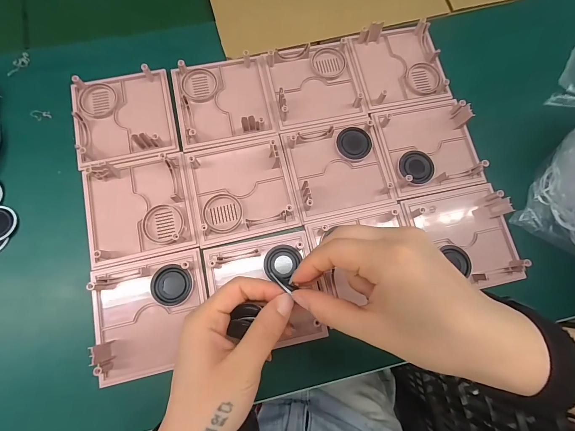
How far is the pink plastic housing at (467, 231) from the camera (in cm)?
31.8
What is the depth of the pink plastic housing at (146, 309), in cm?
28.4
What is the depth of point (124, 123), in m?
0.319
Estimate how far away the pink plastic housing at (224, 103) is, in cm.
33.8
